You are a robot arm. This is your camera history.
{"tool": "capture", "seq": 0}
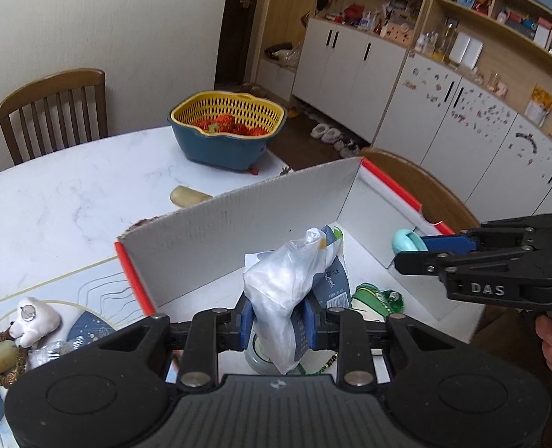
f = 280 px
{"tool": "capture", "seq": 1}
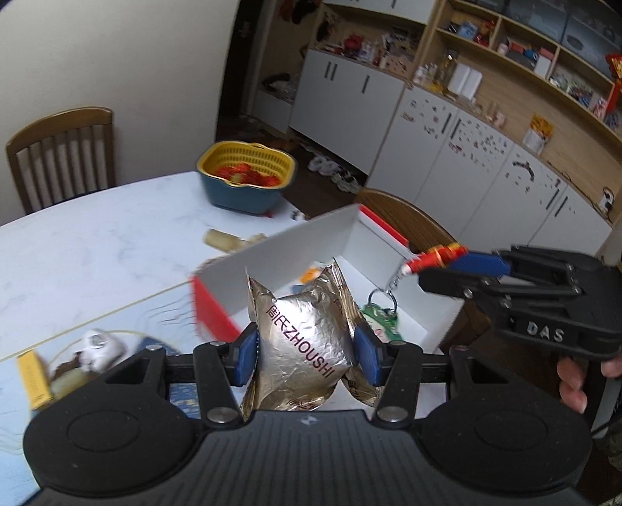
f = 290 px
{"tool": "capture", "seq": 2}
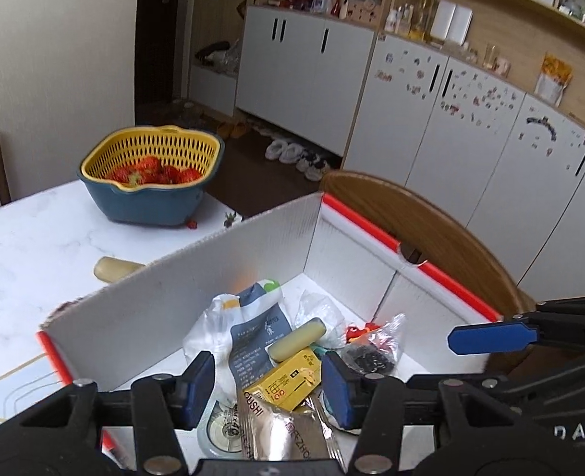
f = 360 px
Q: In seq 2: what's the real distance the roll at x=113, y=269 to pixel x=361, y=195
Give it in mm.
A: 422 mm
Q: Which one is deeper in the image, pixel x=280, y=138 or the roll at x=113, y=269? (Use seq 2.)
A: pixel x=280, y=138
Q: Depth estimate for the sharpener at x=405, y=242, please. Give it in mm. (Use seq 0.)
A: 210 mm
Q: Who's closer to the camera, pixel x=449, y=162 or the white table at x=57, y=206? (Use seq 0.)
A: the white table at x=57, y=206
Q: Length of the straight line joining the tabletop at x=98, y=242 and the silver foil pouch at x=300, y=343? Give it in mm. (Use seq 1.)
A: 433 mm
